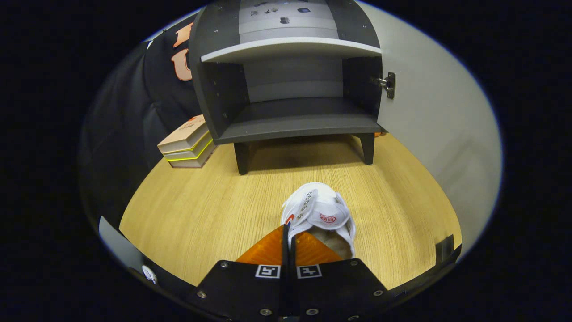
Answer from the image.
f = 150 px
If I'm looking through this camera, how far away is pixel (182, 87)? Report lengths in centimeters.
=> roughly 52.3cm
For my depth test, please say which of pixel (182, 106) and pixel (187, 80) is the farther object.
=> pixel (182, 106)
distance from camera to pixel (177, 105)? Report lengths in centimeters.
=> roughly 60.3cm
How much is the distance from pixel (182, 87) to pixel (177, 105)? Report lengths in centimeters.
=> roughly 13.7cm
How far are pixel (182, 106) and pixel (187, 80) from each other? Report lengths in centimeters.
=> roughly 18.5cm
